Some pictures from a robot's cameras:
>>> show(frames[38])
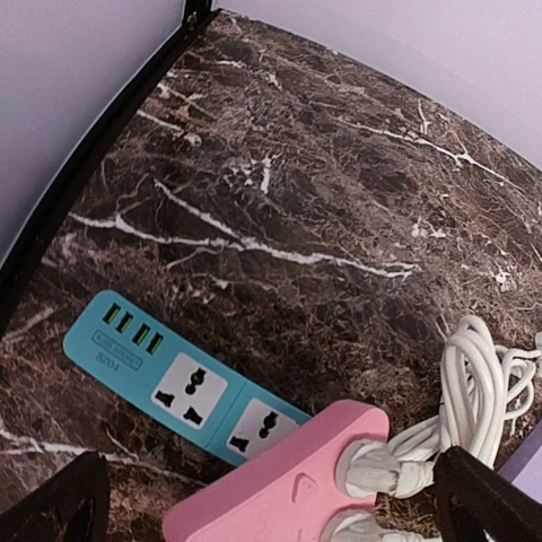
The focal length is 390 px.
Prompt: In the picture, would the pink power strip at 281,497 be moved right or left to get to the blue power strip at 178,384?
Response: left

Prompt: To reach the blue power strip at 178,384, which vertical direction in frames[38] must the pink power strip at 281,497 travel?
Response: up

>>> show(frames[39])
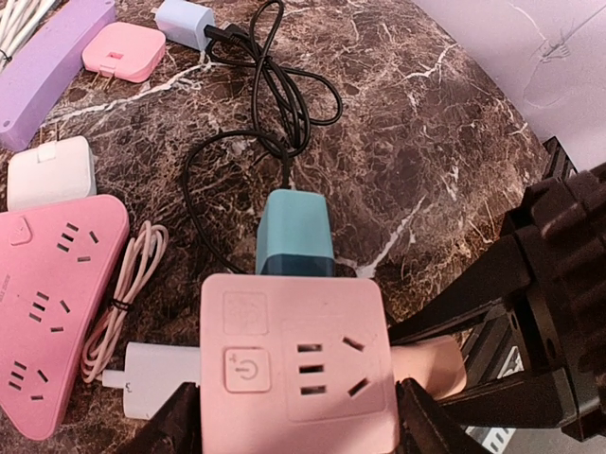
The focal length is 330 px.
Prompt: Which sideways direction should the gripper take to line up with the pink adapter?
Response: left

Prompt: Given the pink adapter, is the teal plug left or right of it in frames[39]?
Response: right

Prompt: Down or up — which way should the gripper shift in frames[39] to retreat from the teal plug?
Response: down

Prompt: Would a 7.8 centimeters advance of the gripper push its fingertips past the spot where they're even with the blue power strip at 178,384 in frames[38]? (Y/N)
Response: N

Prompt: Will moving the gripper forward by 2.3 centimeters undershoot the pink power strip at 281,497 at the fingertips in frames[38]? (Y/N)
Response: Y

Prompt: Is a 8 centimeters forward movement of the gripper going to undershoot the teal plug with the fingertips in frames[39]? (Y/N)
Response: N

